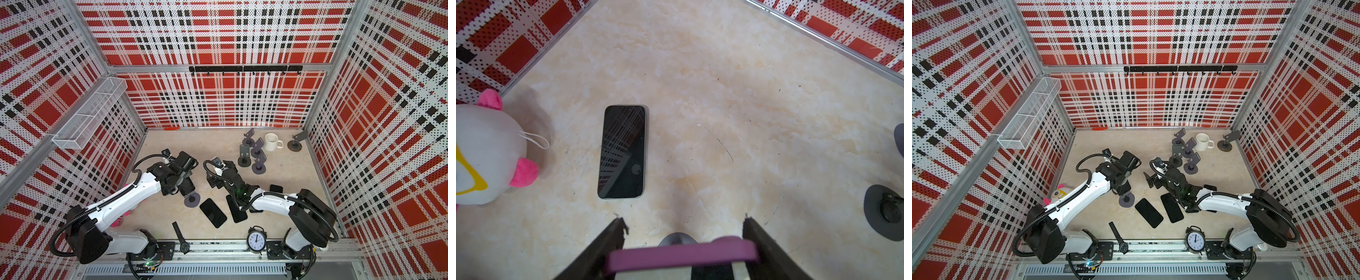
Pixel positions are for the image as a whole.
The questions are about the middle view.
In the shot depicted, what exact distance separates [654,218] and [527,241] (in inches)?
7.22

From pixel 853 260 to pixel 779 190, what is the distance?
0.150m

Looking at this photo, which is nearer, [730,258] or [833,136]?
[730,258]

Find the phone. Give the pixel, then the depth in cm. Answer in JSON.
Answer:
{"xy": [622, 152], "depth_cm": 26.3}

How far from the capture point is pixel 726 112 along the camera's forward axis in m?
0.305

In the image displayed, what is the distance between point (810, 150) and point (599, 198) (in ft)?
1.258

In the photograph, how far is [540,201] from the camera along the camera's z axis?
242 mm

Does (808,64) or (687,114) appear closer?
(687,114)

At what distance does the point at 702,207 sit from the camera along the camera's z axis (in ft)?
0.847

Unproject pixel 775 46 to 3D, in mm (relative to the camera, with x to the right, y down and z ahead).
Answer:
(208, -194, 355)

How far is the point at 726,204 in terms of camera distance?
0.263 m

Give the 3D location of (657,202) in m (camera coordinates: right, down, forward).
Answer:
(-0.042, 0.097, 0.255)

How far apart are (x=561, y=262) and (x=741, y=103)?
1.254 ft

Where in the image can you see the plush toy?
[488,155]

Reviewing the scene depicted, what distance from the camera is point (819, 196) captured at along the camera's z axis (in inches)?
10.94

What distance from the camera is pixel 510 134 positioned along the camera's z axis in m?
0.216

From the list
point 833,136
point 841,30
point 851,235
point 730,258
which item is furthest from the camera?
point 841,30

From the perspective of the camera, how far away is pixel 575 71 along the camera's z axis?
0.302 meters

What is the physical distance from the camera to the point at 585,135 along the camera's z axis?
27.3 cm
